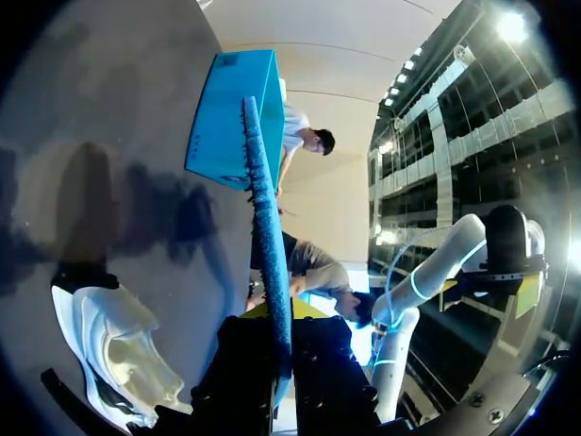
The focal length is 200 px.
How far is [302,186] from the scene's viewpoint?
8.427ft

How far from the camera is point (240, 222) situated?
30.21 inches

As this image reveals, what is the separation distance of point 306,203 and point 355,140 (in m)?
1.111

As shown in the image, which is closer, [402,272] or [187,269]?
[187,269]

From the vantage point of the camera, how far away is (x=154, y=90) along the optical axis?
0.650ft

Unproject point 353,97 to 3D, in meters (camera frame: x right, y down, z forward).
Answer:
(0.779, -1.484, 2.054)

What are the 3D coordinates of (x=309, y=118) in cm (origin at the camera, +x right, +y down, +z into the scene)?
(25.4, -128.7, 235.0)

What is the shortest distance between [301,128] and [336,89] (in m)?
0.924

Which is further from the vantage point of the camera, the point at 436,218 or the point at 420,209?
the point at 420,209

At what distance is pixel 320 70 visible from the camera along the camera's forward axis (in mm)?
1654

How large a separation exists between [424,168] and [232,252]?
16.979 ft

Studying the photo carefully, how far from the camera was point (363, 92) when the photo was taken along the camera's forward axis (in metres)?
1.905

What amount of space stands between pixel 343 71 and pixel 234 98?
75.78 inches

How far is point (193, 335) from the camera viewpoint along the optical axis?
1.298 ft

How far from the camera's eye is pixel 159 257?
28.4cm

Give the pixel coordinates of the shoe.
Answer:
(108, 338)

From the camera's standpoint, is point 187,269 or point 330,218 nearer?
point 187,269

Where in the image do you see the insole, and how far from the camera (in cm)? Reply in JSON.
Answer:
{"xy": [266, 225], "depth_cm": 6.0}

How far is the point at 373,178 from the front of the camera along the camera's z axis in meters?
6.135
